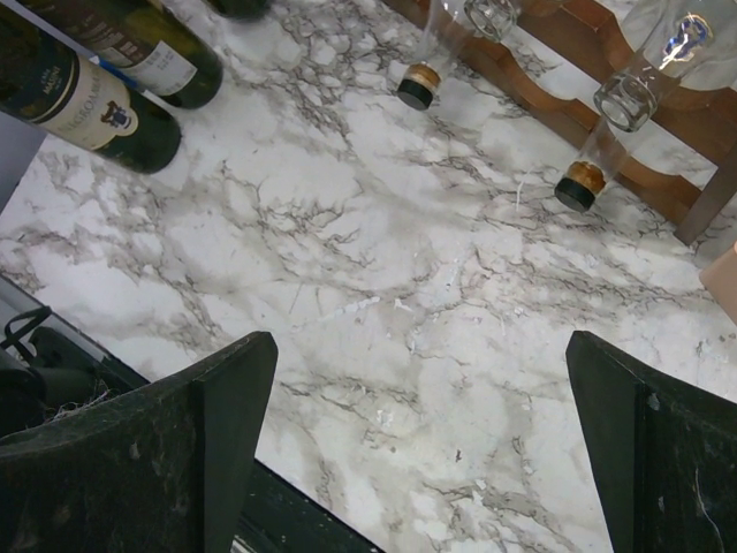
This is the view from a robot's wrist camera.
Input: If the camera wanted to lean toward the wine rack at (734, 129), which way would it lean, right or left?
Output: right
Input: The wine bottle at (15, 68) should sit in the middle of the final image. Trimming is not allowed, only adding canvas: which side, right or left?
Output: left
